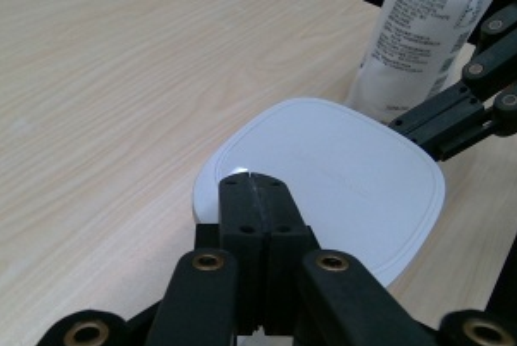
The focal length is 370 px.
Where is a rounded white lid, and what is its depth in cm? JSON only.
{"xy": [342, 185], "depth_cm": 12.0}
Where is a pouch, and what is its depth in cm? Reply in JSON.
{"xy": [419, 49], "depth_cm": 27.6}
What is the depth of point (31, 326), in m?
0.206
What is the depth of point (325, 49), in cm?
40.3
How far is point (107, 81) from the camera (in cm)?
34.0
